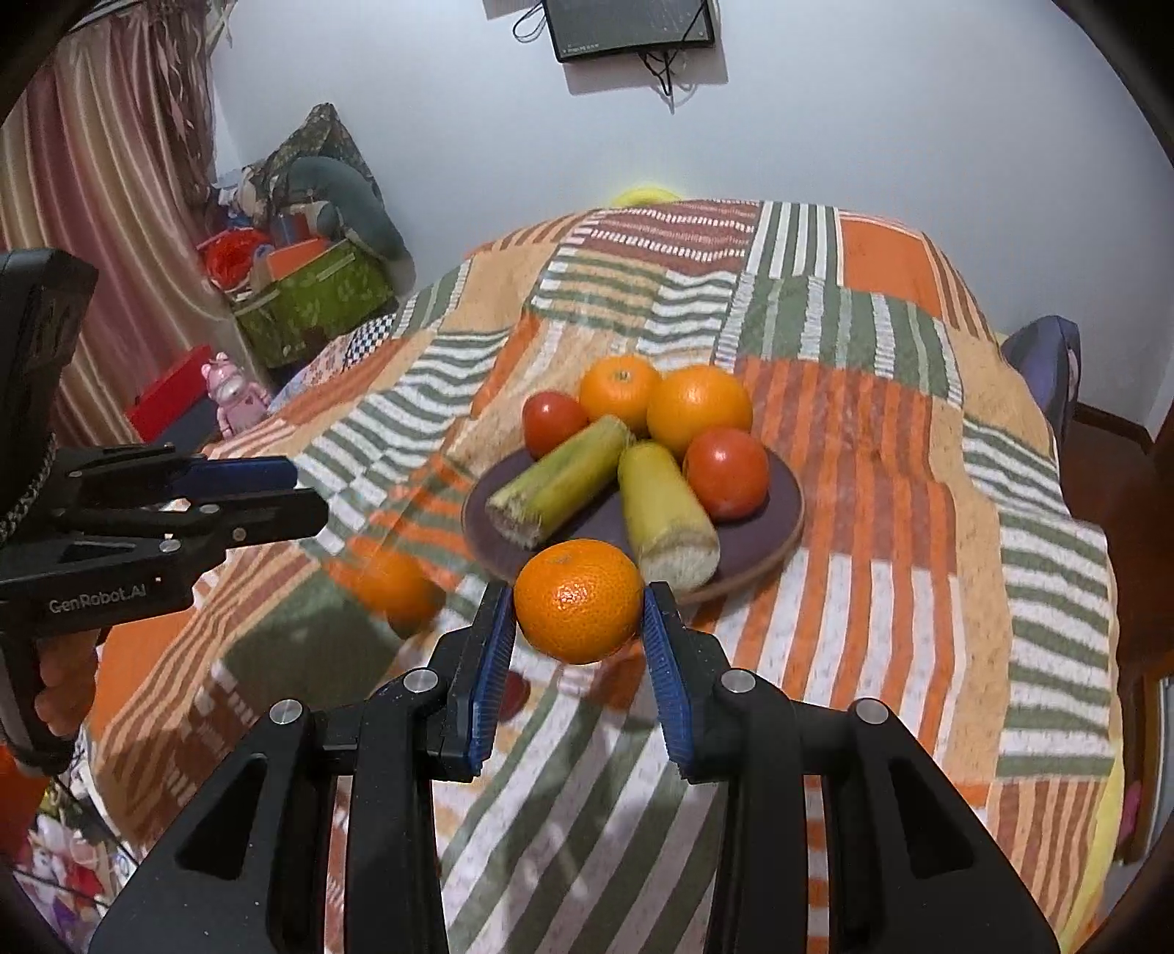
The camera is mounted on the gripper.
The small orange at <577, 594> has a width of 32 millimetres.
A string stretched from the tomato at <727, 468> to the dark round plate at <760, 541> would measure 41 millimetres.
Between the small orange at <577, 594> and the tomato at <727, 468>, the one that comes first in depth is the small orange.
